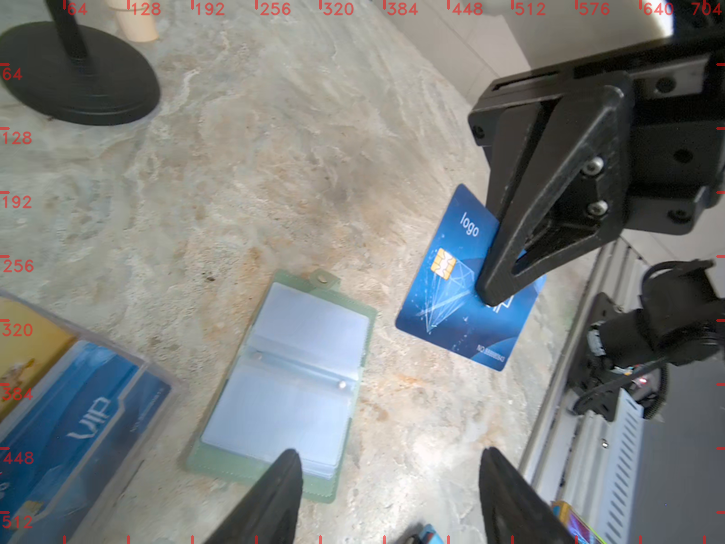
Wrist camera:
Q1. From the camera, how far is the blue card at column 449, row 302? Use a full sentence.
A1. The blue card at column 449, row 302 sits 0.121 metres from the camera.

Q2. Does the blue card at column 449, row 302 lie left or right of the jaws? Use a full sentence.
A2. Aligning the TCP with the blue card at column 449, row 302 requires a shift to the right.

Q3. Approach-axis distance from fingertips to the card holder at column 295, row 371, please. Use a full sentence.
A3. Depth-wise, along the approach, the card holder at column 295, row 371 lies in front of the fingers by 0.133 metres.

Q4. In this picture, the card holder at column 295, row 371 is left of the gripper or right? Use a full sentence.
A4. The side of the gripper that the card holder at column 295, row 371 is on is the left.

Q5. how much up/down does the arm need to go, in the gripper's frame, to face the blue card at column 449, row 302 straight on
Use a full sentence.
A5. Measured in the wrist cam image, the blue card at column 449, row 302's vertical distance from the end effector's aim line is 0.029 metres up.

